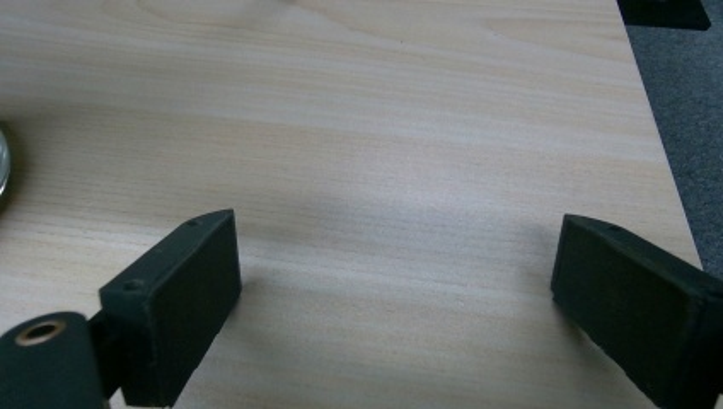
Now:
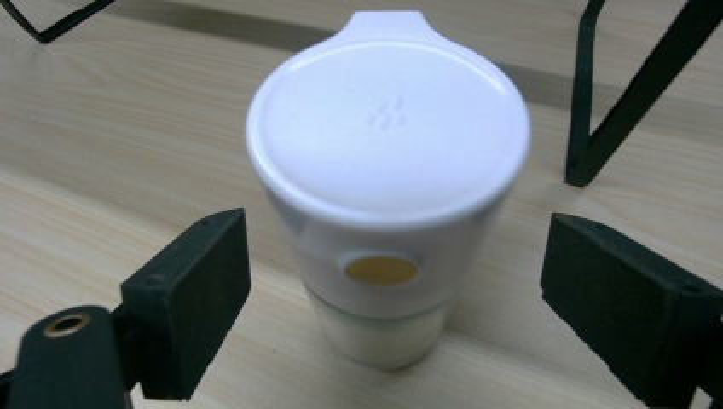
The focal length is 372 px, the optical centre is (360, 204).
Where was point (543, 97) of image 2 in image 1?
out of view
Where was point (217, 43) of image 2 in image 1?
out of view
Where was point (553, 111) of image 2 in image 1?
out of view
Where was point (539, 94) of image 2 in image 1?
out of view
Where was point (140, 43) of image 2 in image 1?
out of view
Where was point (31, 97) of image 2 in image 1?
out of view
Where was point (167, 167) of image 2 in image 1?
out of view
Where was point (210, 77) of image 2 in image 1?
out of view
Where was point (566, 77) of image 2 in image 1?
out of view
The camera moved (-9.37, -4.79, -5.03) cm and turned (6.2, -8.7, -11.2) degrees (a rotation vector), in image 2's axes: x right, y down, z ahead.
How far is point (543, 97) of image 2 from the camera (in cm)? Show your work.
In image 1: out of view, so can't triangulate
Depth by eye ≈ 27.7 cm
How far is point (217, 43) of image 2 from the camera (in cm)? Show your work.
In image 1: out of view, so can't triangulate
Depth by eye ≈ 33.0 cm
